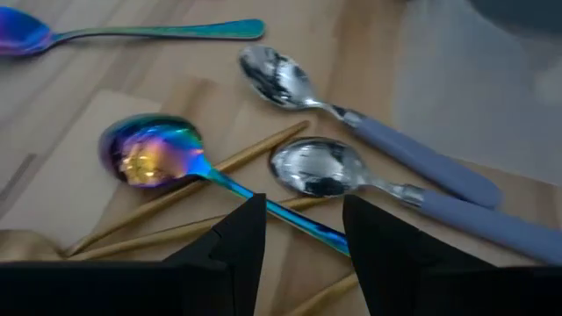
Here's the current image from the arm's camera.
In the camera's view, which way would the teal handle at (x=244, y=29) need to slide to line up with the lilac handle at (x=533, y=240): right or left?

right

For a person facing the camera, which one is on their left, the teal handle at (x=244, y=29) or the lilac handle at (x=533, y=240)?

the lilac handle

